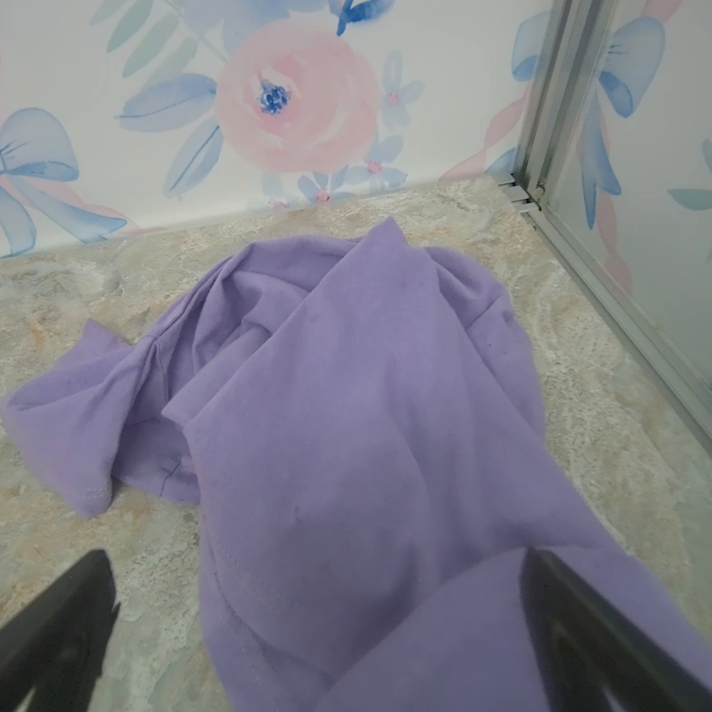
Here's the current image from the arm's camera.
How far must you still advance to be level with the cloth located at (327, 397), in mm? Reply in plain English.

The approach-axis offset between the TCP and the cloth located at (327, 397) is 114 mm.

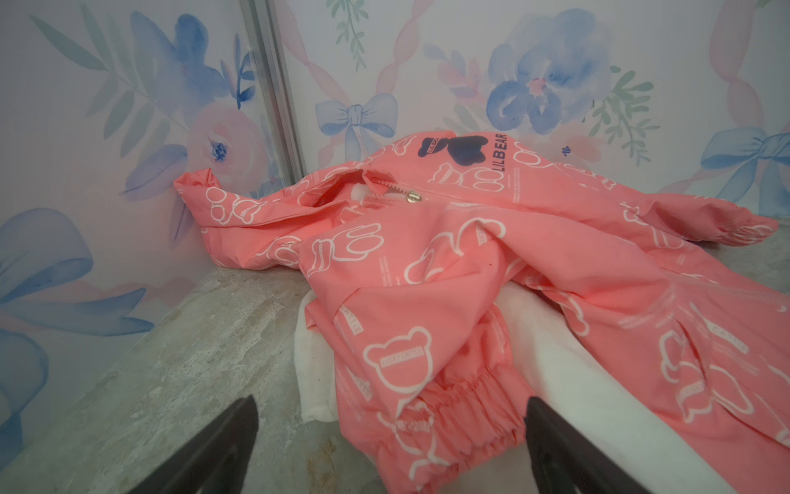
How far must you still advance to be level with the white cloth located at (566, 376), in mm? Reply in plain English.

The approach-axis offset between the TCP and the white cloth located at (566, 376) is 30 mm.

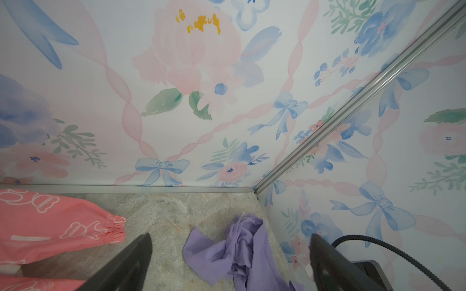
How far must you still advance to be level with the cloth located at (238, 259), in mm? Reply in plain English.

The approach-axis offset between the TCP and the cloth located at (238, 259) is 209 mm.

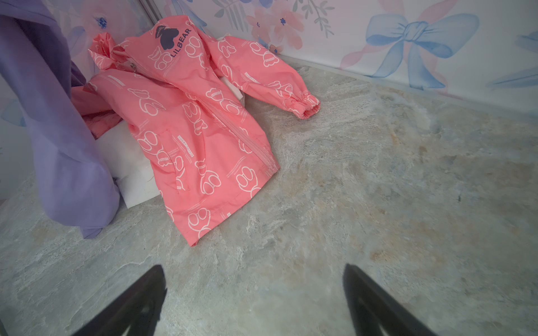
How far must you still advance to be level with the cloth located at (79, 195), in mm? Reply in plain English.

The approach-axis offset between the TCP and the cloth located at (79, 195) is 193 mm.

